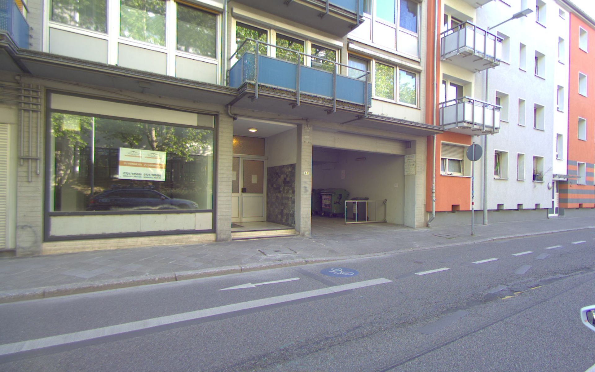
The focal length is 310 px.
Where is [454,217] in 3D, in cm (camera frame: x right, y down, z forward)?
(681, 122, 1348)

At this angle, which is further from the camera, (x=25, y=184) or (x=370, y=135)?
(x=370, y=135)

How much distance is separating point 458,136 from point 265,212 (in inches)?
350

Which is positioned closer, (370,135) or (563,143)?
(370,135)

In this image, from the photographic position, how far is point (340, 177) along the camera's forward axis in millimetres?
16358

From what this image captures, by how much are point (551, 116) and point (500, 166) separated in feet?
19.9

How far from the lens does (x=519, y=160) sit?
16.1 metres

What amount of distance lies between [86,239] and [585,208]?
92.2 ft

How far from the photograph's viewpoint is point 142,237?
732cm

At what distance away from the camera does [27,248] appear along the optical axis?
6.21m

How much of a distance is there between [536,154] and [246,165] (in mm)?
16556

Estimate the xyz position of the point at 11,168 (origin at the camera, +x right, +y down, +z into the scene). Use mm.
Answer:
(-5804, -385, 6140)

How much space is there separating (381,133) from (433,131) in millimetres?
2125

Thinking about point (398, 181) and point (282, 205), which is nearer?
point (282, 205)

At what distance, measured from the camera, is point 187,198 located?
1145 centimetres

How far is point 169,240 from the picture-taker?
7.63 meters

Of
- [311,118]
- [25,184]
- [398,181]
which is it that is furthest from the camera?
[398,181]

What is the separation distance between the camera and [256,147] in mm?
11451

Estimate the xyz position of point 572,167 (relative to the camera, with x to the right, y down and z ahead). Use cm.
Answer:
(1732, -127, 1936)

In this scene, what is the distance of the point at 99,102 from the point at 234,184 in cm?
494

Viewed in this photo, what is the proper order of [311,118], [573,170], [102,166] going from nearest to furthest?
[311,118] < [102,166] < [573,170]

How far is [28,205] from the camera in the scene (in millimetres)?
6202

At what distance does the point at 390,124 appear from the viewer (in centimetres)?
1052
